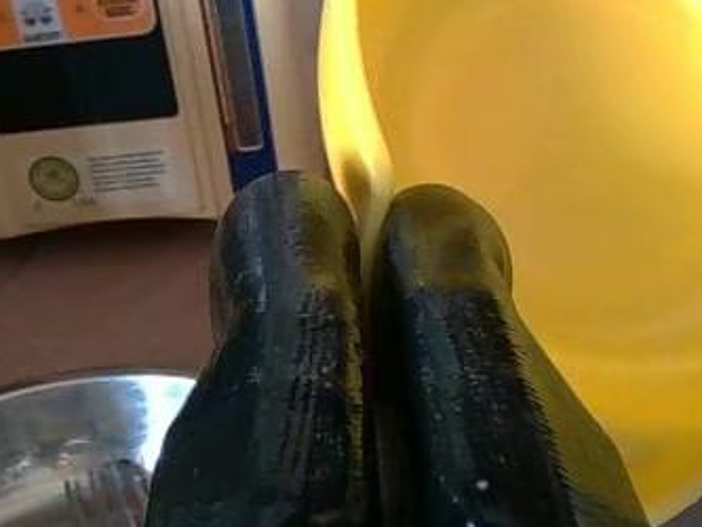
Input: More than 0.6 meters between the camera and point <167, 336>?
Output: nope
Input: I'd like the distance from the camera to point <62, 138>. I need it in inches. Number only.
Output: 12.2
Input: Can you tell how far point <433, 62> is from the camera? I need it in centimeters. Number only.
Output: 15.5
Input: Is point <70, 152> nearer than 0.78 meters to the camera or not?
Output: yep
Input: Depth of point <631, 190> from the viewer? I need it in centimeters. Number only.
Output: 16.2
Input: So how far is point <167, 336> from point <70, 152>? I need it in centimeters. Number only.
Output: 7.9
